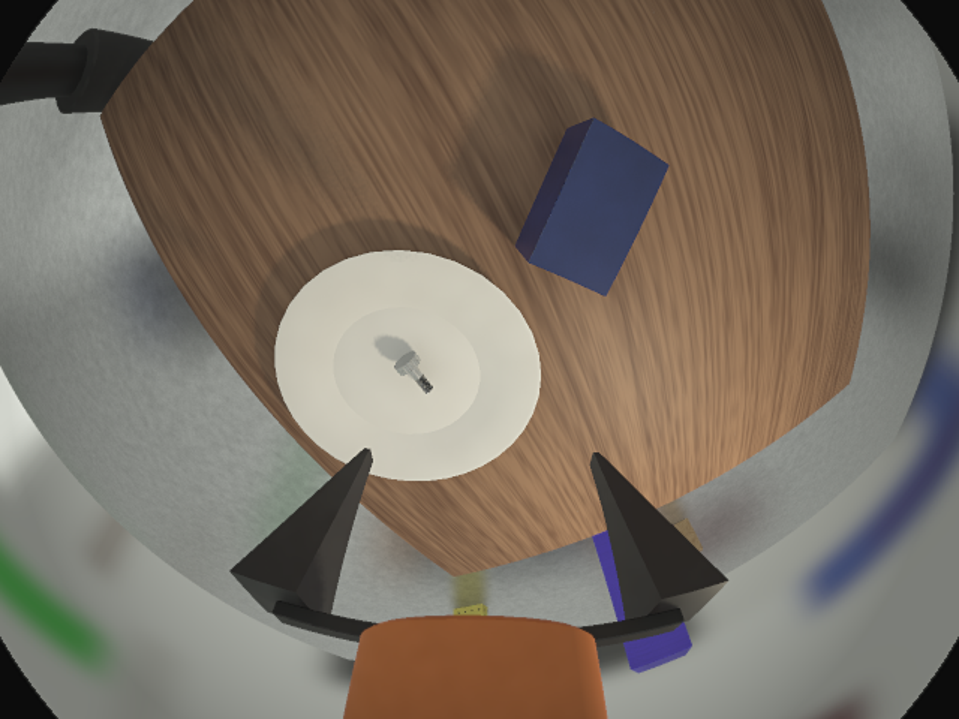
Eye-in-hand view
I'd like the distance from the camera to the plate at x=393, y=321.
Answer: ~0.238 metres
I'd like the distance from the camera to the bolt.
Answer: ~0.236 metres
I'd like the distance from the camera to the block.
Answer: ~0.164 metres
